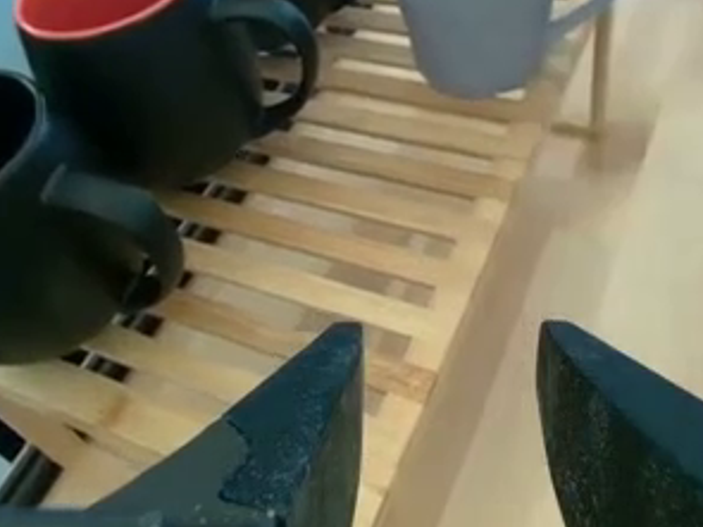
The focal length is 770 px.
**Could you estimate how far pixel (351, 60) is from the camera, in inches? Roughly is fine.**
about 18 in

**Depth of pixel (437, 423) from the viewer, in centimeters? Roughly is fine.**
about 49 cm

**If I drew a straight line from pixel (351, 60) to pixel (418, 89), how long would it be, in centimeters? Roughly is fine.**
about 5 cm

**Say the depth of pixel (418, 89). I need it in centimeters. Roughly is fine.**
about 42 cm

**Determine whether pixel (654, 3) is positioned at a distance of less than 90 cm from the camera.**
yep

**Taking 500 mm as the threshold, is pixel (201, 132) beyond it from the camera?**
nope

